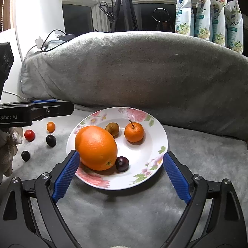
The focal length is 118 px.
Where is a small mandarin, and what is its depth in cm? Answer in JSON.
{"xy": [134, 132], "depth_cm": 20.8}
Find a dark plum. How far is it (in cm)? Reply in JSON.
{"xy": [122, 163], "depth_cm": 17.4}
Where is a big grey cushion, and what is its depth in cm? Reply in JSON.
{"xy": [148, 72], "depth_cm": 19.7}
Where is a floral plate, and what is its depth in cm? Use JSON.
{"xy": [156, 152], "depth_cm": 18.0}
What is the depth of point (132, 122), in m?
0.223
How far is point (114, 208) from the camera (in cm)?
13.6
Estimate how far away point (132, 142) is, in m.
0.224
